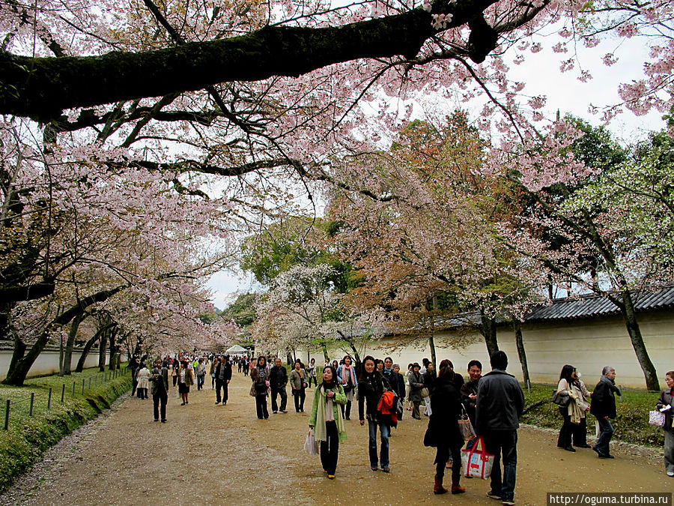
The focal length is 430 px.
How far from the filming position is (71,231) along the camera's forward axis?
8133 millimetres

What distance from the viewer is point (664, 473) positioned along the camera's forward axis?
20.3ft

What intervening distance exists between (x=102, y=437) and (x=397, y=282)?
9931 mm

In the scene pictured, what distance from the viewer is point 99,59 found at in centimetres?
316

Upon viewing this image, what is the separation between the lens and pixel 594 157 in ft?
66.5

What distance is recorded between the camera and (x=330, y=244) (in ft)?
36.0

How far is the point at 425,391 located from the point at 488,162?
7.25 metres

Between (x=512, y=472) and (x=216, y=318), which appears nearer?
(x=512, y=472)

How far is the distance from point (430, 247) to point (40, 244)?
33.6ft

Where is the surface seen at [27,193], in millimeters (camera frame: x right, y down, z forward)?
(-5145, -995, 7145)

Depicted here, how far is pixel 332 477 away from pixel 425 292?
11364 millimetres

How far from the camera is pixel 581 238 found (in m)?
16.6

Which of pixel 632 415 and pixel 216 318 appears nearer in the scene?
pixel 632 415

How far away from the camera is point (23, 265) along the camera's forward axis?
709 cm

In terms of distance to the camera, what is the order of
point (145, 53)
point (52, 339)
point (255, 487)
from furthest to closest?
point (52, 339) > point (255, 487) > point (145, 53)

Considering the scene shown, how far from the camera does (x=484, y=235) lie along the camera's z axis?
39.7 ft

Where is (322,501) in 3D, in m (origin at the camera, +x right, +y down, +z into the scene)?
(-0.17, 2.97, 5.14)

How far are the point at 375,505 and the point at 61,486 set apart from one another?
4.65m

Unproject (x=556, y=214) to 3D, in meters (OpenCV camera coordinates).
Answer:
(7.81, -1.36, 15.34)

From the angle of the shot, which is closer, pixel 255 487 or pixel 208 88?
pixel 208 88

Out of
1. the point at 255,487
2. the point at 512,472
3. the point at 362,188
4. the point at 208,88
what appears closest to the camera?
the point at 208,88

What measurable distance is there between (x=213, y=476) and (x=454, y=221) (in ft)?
19.4

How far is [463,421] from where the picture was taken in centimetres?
581
